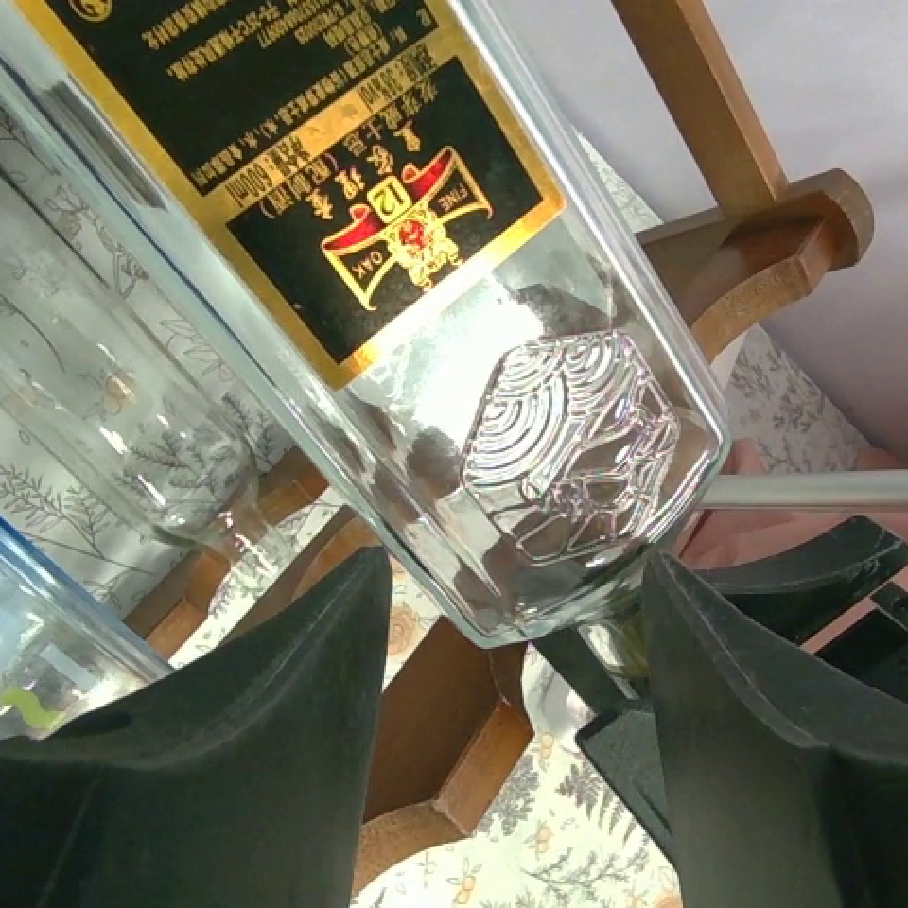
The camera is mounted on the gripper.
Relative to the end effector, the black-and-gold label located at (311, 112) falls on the left.
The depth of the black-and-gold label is 11 cm.
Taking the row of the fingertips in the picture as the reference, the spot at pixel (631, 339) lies above it.
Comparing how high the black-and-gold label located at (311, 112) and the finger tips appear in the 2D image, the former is higher.
